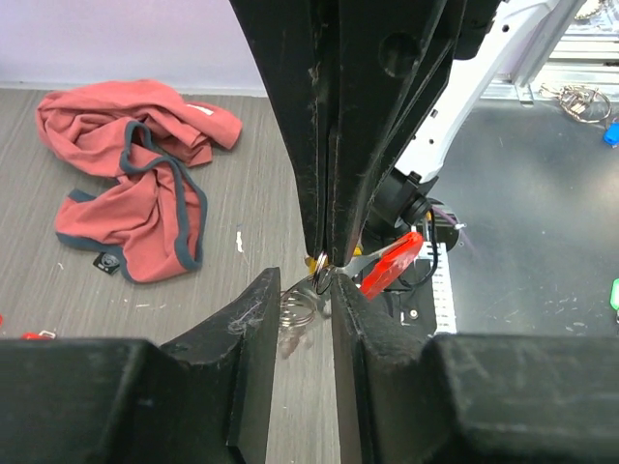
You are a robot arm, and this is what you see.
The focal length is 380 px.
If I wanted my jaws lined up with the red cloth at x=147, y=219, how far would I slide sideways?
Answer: Should be 0.224 m left.
